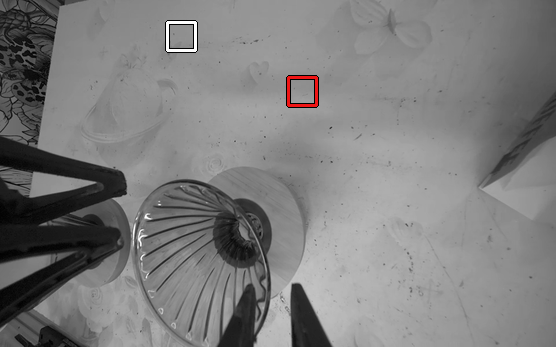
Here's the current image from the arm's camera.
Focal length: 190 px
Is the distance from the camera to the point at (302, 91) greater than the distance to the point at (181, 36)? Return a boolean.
false
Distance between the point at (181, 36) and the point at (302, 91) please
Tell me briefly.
My estimate is 266 mm.
